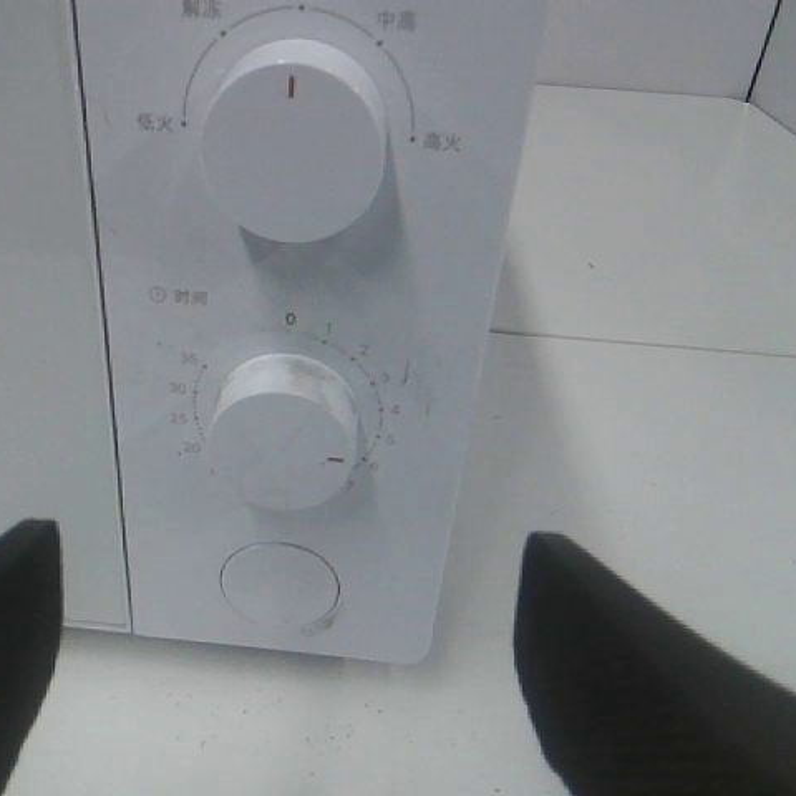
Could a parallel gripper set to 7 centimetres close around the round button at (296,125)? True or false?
True
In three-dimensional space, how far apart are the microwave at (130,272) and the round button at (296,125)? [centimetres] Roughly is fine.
The microwave at (130,272) and the round button at (296,125) sit about 6 centimetres from each other.
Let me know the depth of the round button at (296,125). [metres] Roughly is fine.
The round button at (296,125) lies at roughly 0.16 metres from the camera.
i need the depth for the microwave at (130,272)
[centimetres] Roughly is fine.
The camera is separated from the microwave at (130,272) by 19 centimetres.
